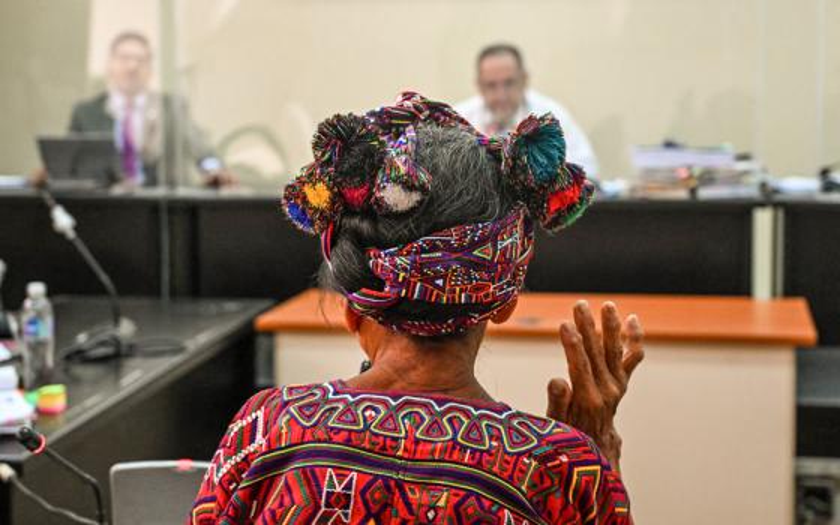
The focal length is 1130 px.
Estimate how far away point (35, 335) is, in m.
2.73
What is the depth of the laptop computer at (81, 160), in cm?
428.5
